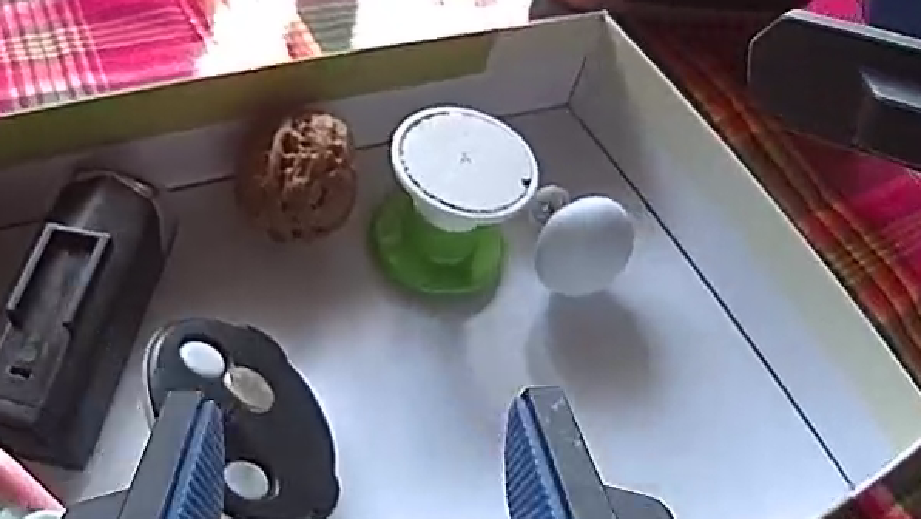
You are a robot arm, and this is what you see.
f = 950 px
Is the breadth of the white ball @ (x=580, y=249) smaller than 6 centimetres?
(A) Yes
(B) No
A
